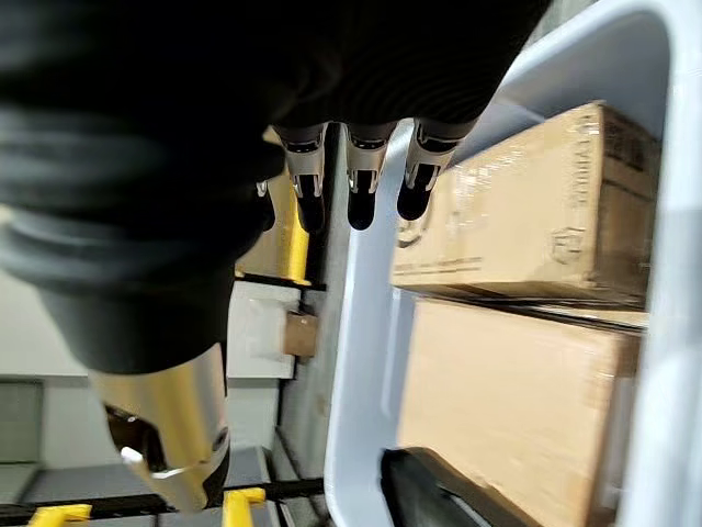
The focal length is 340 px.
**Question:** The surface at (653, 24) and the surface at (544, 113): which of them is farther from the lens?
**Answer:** surface at (544, 113)

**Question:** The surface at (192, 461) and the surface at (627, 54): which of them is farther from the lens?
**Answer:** surface at (627, 54)

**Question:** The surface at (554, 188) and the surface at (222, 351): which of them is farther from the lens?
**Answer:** surface at (554, 188)

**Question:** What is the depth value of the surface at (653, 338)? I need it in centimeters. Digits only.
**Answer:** 16.2

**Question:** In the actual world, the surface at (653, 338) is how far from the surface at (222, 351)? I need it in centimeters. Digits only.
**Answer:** 19.5

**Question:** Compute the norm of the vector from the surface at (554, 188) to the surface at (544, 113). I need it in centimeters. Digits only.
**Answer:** 6.3

